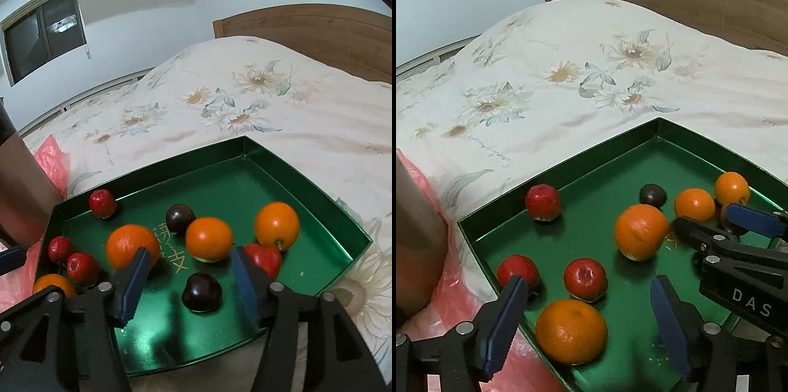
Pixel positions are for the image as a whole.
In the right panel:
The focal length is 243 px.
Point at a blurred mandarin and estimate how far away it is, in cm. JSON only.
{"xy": [642, 231], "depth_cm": 16.8}
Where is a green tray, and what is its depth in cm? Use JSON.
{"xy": [617, 140], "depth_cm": 28.8}
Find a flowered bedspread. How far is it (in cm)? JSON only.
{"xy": [586, 70], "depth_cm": 48.4}
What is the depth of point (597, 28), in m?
0.532
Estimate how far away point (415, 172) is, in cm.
25.9
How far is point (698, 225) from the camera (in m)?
0.149
